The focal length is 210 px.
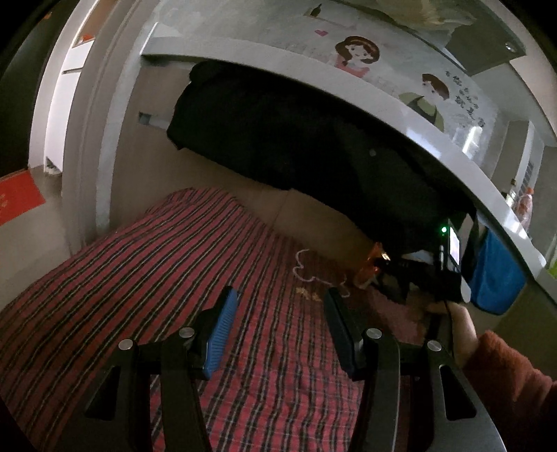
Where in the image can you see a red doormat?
[17, 202]

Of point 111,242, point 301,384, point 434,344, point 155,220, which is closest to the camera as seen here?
point 434,344

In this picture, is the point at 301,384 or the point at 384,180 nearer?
the point at 301,384

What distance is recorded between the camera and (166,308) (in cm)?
17.9

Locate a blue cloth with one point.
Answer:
(494, 278)

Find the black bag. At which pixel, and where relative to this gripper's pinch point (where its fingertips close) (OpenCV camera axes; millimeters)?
(296,139), offset (29, -195, 202)

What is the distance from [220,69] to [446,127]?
0.98m

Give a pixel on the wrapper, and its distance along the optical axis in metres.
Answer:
(371, 268), 0.361 metres

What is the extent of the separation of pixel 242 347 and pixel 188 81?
0.49 m

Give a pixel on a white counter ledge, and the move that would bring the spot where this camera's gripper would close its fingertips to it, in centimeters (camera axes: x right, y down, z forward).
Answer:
(348, 87), offset (11.4, -27.7, 14.6)

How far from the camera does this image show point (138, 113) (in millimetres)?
387

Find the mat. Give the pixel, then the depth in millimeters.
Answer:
(139, 261), 207 millimeters

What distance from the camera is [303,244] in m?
0.42

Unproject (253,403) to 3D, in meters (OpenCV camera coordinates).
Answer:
(-0.021, 0.139, 0.134)

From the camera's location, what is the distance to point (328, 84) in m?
0.28

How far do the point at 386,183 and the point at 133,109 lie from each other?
60.6cm

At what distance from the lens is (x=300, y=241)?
1.380 ft

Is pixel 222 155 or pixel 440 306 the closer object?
pixel 440 306

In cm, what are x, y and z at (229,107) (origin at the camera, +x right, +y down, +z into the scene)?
(-8.7, -22.1, 31.8)

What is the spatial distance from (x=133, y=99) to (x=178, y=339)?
1.959ft

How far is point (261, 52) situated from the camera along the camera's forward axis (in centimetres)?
27.6

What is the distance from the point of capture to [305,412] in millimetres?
139

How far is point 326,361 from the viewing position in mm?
202
